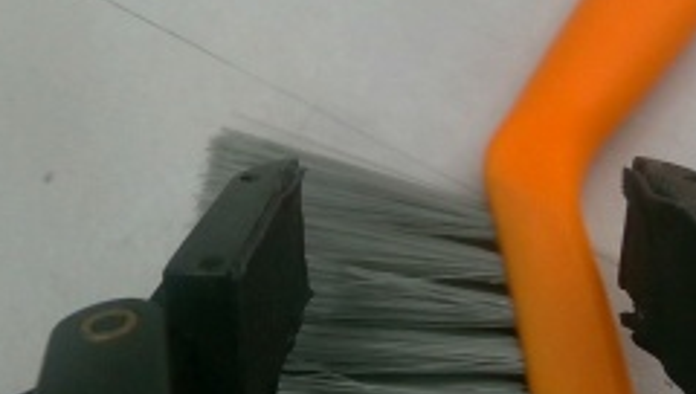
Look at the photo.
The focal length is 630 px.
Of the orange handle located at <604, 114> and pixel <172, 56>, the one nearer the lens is the orange handle located at <604, 114>.
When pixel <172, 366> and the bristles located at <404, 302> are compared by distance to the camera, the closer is pixel <172, 366>.
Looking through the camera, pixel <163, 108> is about 16.3 cm away.
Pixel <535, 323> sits 9.8 cm from the camera.
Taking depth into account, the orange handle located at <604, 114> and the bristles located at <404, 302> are 5.7 cm apart.
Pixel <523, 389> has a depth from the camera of 9.8 cm.
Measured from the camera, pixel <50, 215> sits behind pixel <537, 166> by 4.9 cm.
